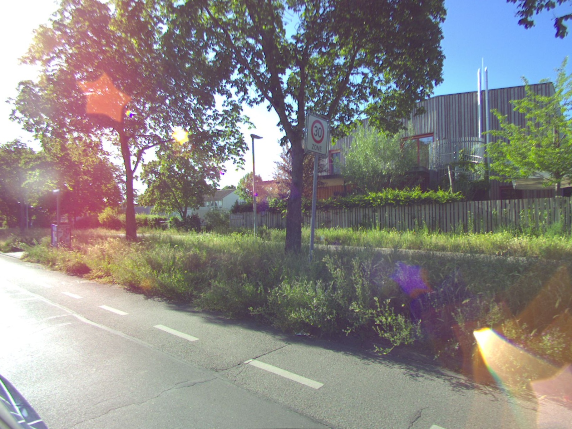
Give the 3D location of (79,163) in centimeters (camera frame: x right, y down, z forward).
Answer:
(-1198, -290, 2080)

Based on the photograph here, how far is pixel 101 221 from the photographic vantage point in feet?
122

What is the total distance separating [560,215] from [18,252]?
23839mm

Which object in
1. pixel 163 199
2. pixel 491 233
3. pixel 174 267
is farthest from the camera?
pixel 163 199

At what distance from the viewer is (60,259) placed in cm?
1080

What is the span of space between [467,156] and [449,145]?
1.26 m

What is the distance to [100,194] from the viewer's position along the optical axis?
50.4 metres

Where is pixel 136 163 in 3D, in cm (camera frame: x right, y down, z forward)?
(-765, -254, 1828)

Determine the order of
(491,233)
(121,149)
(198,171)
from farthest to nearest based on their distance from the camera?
1. (198,171)
2. (121,149)
3. (491,233)

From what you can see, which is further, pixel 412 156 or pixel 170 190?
pixel 170 190

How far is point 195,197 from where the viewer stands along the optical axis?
2766 centimetres

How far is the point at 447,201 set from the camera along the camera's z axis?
15.1 m

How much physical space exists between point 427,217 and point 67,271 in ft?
45.7

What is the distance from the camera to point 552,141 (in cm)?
1375

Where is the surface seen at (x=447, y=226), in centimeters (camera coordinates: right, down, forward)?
(698, 49, 1532)

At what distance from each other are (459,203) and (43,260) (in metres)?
16.0

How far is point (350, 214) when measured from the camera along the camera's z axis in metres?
18.4

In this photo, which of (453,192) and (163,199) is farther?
(163,199)

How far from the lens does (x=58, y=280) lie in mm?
9523

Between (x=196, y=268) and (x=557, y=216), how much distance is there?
1260cm

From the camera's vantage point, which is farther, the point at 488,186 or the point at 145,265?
the point at 488,186

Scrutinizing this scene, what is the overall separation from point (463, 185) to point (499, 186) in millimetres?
3408

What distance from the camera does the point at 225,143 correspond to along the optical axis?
1602 centimetres
